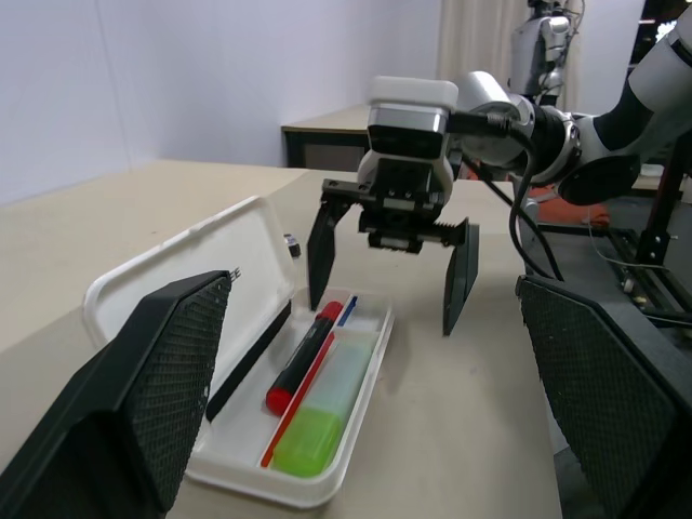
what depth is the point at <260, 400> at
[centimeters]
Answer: 26 centimeters.
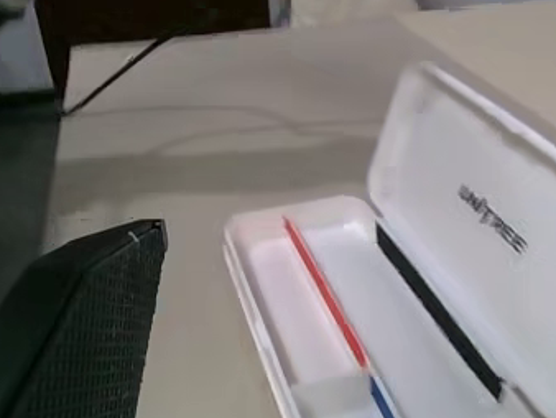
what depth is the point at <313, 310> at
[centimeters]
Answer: 32 centimeters.
